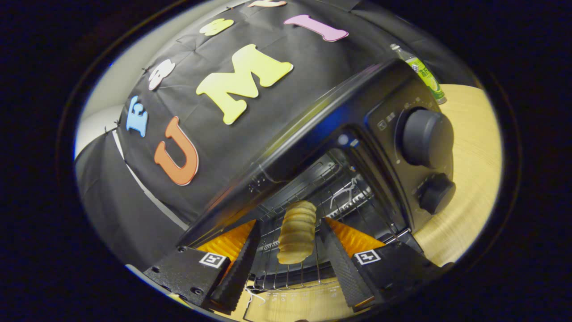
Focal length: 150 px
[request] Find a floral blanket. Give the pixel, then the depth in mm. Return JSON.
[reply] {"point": null, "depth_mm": null}
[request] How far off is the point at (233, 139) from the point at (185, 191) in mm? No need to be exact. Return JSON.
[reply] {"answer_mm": 406}
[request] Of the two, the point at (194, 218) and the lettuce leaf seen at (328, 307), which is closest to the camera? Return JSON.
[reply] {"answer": null}
